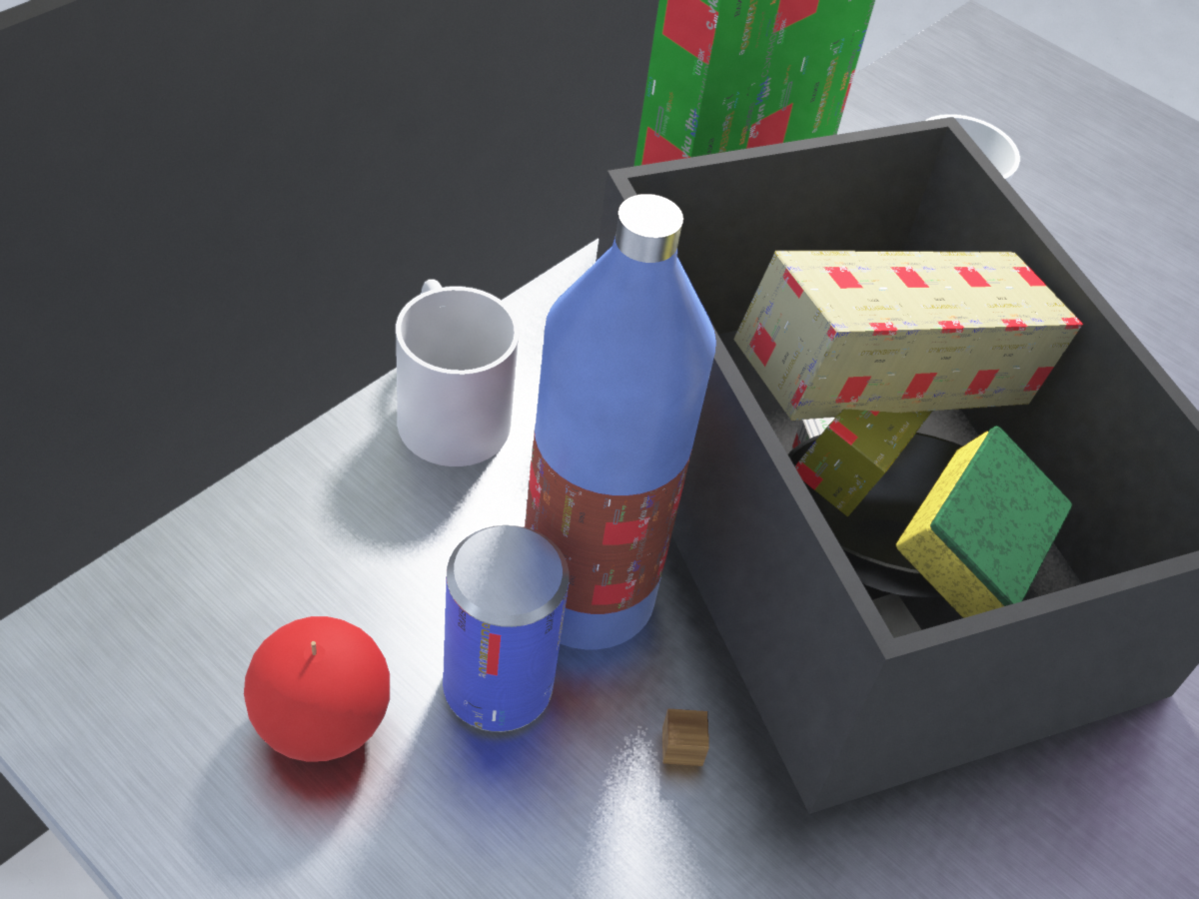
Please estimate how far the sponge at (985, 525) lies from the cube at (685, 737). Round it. roughly 21 cm
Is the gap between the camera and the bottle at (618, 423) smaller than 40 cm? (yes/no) no
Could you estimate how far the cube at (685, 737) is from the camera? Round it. roughly 79 cm
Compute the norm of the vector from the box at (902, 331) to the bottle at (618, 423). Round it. roughly 19 cm
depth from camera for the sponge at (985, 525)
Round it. roughly 74 cm
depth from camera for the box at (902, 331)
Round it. roughly 78 cm
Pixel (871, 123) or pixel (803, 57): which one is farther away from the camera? pixel (871, 123)
